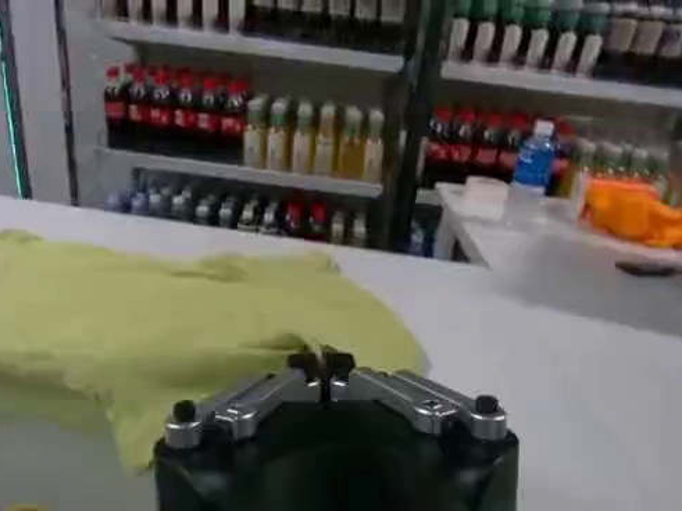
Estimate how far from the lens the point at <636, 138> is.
165.1 centimetres.
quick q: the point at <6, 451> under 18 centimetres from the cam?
No.
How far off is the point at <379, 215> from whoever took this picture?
142.4 centimetres.
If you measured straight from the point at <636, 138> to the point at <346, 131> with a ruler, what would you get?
103.9 centimetres.
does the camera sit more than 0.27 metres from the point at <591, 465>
Yes.
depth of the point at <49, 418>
30.6 centimetres.
